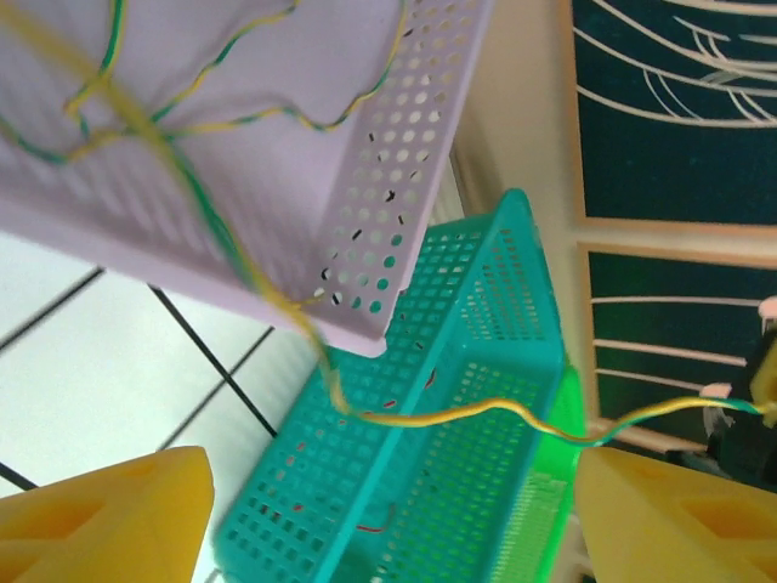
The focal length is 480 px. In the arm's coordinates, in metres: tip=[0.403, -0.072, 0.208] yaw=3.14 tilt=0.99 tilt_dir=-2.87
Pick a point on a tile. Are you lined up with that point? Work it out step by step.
Tile: at (106, 377)
Going straight down, the gripper lands at: (12, 314)
Gap right in the picture ≈ 0.033 m
Gap up in the picture ≈ -0.040 m
Picture right, in the arm's axes = (cos(yaw), sin(yaw)) = (cos(3.14), sin(3.14)) = (-1.000, 0.002)
Picture up, in the arm's axes = (-sin(yaw), cos(yaw)) = (-0.002, -1.000)
Move = gap right × picture right + gap up × picture up = 0.033 × (-1.000, 0.002) + (-0.040) × (-0.002, -1.000) = (-0.033, 0.040) m
New position = tip + move = (0.403, -0.072) + (-0.033, 0.040) = (0.370, -0.032) m
Length of the move = √((-0.033)² + 0.040²) = 0.052 m
Lined up (within 0.02 m)? 0.052 ≥ 0.02, so no
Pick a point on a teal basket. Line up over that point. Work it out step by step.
Teal basket: at (349, 501)
Going straight down, the gripper lands at: (12, 314)
Gap right in the picture ≈ 0.095 m
Gap up in the picture ≈ -0.105 m
Picture right, in the arm's axes = (cos(yaw), sin(yaw)) = (cos(3.14), sin(3.14)) = (-1.000, 0.002)
Picture up, in the arm's axes = (-sin(yaw), cos(yaw)) = (-0.002, -1.000)
Move = gap right × picture right + gap up × picture up = 0.095 × (-1.000, 0.002) + (-0.105) × (-0.002, -1.000) = (-0.095, 0.105) m
New position = tip + move = (0.403, -0.072) + (-0.095, 0.105) = (0.308, 0.033) m
Length of the move = √((-0.095)² + 0.105²) = 0.142 m
Lined up before the move (within 0.02 m)? 0.142 ≥ 0.02, so no
